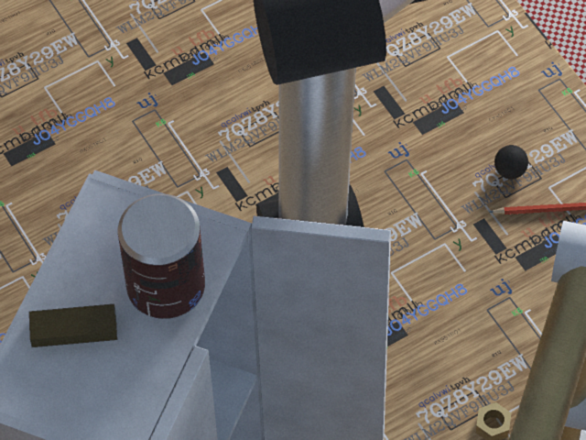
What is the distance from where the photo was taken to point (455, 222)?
3003 mm

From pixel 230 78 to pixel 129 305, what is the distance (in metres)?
0.901

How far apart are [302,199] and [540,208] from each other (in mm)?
458

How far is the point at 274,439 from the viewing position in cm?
269.5

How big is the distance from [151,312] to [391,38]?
99.7 centimetres

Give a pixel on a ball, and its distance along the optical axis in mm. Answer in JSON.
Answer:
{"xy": [511, 161], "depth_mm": 3000}

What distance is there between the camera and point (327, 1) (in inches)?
91.73

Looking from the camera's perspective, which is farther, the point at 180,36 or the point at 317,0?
the point at 180,36

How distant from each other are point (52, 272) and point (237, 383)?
0.340 m

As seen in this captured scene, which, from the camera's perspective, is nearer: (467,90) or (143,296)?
(143,296)

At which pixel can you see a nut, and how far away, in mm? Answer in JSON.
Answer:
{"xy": [494, 412], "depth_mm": 2854}

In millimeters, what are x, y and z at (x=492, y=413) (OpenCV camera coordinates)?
(235, 228, 2857)

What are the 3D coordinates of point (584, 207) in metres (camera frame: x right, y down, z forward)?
(0.362, -0.015, 3.002)

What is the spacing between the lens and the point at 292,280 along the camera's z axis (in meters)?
2.378

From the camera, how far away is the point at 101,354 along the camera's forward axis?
7.334ft

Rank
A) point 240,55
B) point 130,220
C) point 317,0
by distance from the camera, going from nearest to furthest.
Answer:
point 130,220
point 317,0
point 240,55

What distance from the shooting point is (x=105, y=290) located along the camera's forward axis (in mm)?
2270

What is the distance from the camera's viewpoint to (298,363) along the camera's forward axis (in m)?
2.529

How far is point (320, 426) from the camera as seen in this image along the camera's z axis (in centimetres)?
265.1
